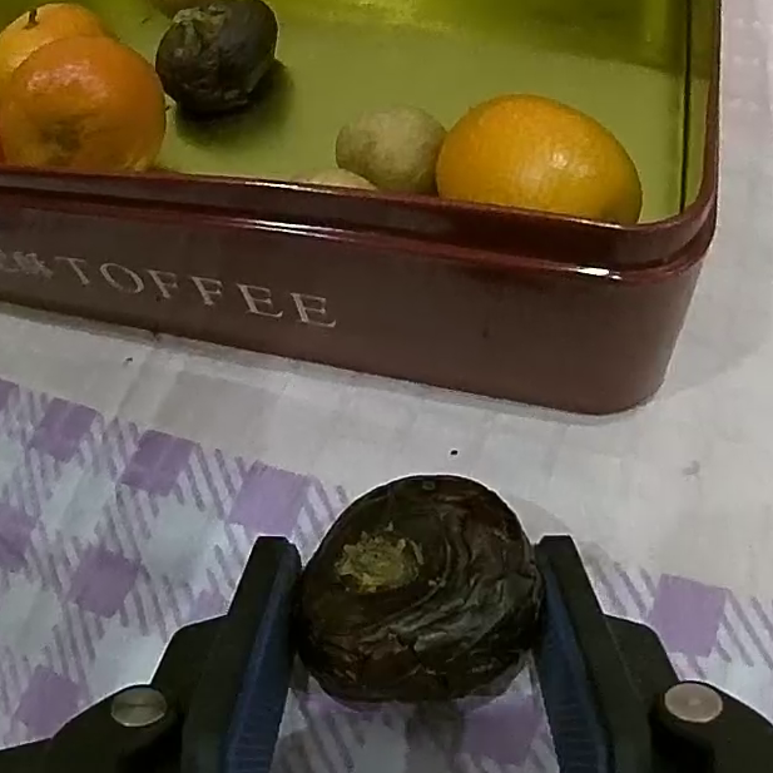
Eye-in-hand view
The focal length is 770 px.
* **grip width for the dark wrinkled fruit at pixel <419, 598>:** 35 millimeters.
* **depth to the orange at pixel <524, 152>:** 135 millimeters.
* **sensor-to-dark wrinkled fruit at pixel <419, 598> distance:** 102 millimeters.
